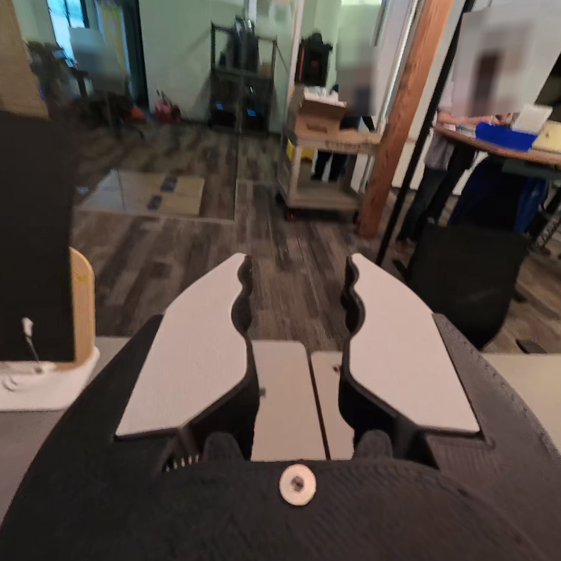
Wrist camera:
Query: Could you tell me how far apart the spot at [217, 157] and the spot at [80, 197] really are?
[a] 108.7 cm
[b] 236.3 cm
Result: b
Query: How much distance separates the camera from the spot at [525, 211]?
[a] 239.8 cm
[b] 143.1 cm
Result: a
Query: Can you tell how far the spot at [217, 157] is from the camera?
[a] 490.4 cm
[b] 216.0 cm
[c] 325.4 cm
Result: a
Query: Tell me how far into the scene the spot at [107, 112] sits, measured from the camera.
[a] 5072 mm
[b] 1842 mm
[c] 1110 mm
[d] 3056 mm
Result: a
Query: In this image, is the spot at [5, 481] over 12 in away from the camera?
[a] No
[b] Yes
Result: b
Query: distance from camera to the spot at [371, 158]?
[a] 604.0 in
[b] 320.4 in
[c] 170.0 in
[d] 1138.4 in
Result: c
